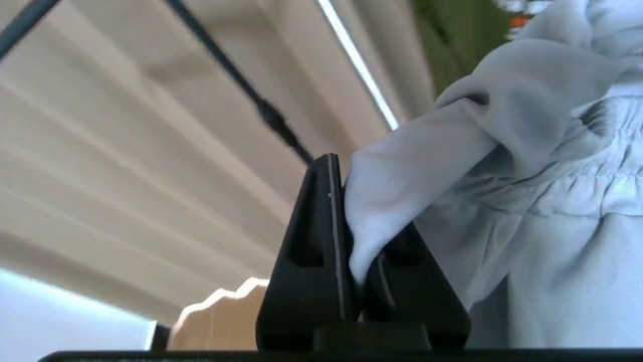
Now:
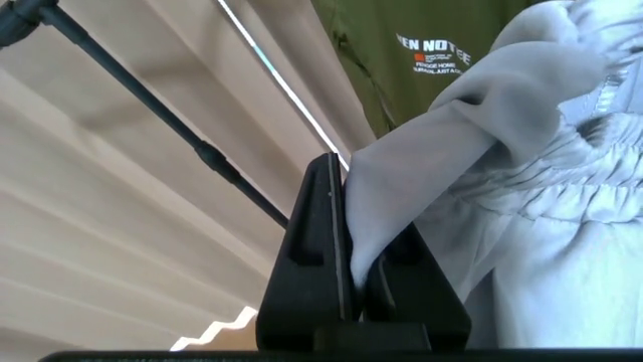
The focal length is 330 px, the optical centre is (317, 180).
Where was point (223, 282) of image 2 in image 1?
[264, 242]
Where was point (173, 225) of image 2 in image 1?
[222, 183]
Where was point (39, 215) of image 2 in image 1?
[104, 159]
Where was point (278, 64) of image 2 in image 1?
[348, 24]
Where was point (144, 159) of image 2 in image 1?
[202, 114]
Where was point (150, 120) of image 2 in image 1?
[211, 75]
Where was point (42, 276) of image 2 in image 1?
[103, 215]
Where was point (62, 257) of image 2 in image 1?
[121, 201]
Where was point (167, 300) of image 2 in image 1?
[210, 252]
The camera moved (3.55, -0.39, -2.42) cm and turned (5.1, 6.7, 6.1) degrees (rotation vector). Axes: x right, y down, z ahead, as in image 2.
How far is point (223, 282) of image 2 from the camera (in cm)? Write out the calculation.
Same point in image 1: (264, 242)
Lens distortion: small
Corrected for the turn = (264, 242) rotated by (-5.1, -6.7, -6.1) degrees = (231, 283)
Parallax in x = 231 - 223 = 8 px, too small to triangulate
Depth: about 120.8 cm
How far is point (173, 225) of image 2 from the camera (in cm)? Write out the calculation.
Same point in image 1: (222, 183)
Lens distortion: small
Corrected for the turn = (222, 183) rotated by (-5.1, -6.7, -6.1) degrees = (180, 226)
Parallax in x = 180 - 173 = 7 px, too small to triangulate
Depth: about 98.0 cm
